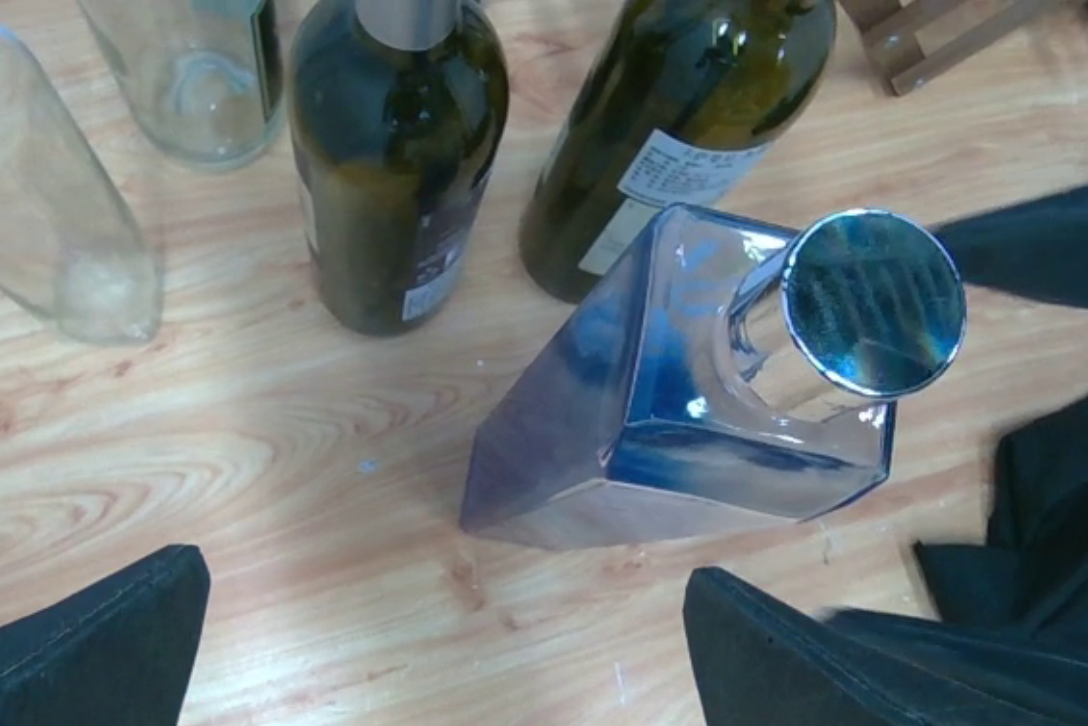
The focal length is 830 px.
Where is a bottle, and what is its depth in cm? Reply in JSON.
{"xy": [699, 85], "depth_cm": 27.1}
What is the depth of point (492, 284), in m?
0.46
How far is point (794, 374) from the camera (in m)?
0.14
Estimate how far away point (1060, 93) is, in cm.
51.1
